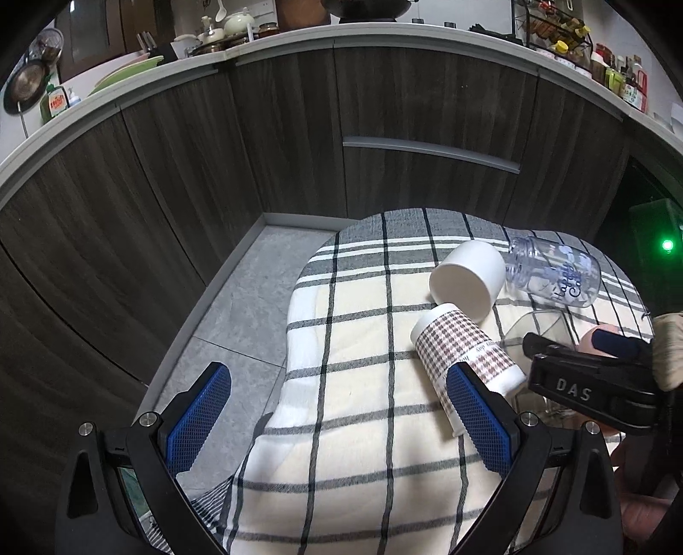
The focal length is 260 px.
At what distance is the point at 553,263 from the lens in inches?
8.19

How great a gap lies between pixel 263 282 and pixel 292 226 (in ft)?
1.09

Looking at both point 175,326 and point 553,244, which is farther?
point 175,326

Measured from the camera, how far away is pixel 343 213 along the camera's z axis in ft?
3.27

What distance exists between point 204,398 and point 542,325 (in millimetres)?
319

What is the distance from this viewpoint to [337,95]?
639 millimetres

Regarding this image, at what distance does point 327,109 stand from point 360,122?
11.1 cm

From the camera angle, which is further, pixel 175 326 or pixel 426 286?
pixel 175 326

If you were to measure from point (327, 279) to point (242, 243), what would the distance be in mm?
836

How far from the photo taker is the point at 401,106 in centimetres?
61.5

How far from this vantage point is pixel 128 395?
51.8cm

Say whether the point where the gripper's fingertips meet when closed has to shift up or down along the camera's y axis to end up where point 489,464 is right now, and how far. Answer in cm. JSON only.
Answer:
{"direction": "down", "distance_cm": 2.2}

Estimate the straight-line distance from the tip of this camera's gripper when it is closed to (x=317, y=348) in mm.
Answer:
113

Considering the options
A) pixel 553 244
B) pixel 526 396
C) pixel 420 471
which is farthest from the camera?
pixel 553 244

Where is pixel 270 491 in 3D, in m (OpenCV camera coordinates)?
(-0.054, 0.159, 0.156)

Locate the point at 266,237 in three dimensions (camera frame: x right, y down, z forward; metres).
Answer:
(-0.323, -0.234, 1.132)

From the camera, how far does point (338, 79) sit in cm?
59.3

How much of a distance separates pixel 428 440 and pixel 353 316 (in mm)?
138

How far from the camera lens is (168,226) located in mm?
618

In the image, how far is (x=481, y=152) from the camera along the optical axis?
0.64 metres

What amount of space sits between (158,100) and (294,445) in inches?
31.17

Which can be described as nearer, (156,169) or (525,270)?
(525,270)

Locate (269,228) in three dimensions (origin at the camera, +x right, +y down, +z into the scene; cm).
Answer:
(-32.1, -28.6, 117.7)

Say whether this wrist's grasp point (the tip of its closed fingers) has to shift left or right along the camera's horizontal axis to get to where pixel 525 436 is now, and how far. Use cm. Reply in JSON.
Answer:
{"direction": "right", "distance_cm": 5.7}

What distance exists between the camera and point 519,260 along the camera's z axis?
0.761 feet

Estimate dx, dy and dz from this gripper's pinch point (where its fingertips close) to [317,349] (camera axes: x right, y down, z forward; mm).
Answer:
(-19, 22, 109)

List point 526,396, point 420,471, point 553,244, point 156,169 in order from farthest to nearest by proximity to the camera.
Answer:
point 156,169 > point 553,244 > point 526,396 > point 420,471
